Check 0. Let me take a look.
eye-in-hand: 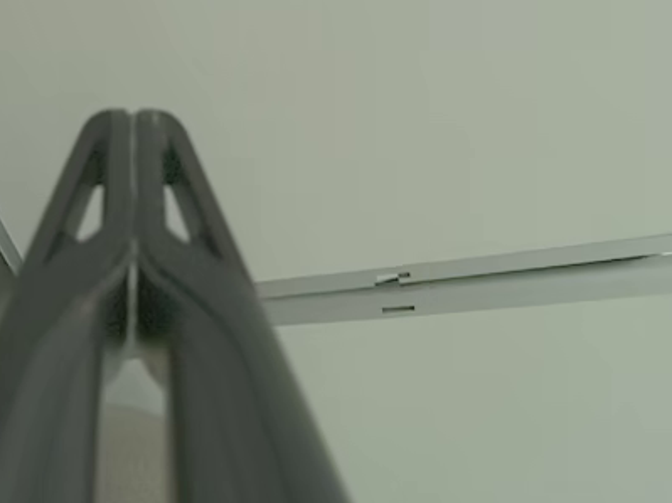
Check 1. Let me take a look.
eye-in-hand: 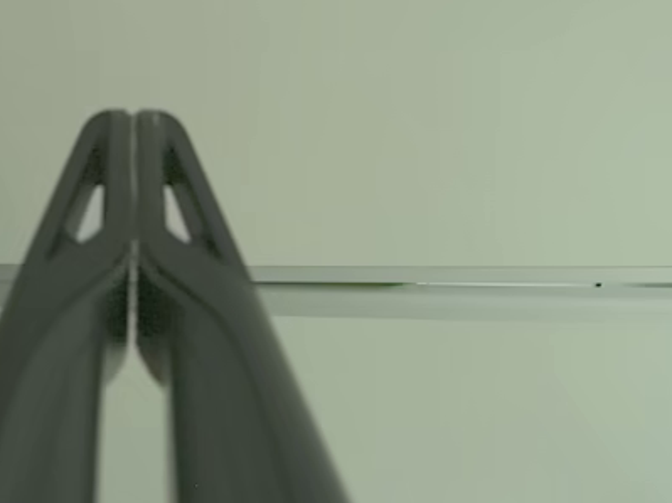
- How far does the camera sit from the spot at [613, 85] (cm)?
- 76.9 cm
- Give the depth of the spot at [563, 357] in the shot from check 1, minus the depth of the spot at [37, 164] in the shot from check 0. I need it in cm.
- 12.7 cm
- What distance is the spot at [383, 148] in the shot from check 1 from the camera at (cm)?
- 79.3 cm
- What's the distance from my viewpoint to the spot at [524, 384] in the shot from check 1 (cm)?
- 95.6 cm
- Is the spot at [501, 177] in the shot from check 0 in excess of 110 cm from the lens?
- nope
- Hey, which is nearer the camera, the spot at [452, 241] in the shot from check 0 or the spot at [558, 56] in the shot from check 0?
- the spot at [558, 56] in the shot from check 0
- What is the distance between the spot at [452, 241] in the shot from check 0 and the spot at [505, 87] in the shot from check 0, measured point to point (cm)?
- 18.1 cm
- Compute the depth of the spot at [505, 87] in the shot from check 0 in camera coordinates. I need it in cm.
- 77.6 cm
